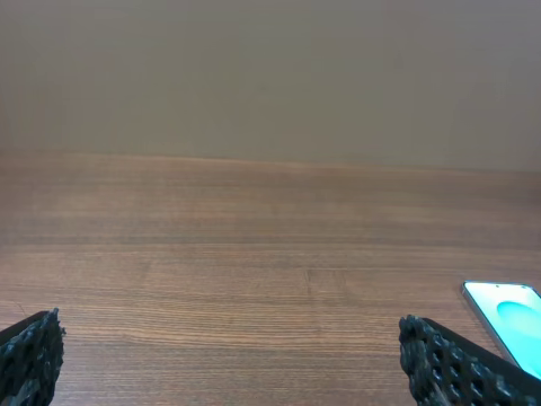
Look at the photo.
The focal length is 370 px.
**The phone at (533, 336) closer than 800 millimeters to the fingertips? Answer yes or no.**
Yes.

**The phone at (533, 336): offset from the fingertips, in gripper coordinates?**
Right: 257 millimeters, down: 170 millimeters and forward: 162 millimeters.

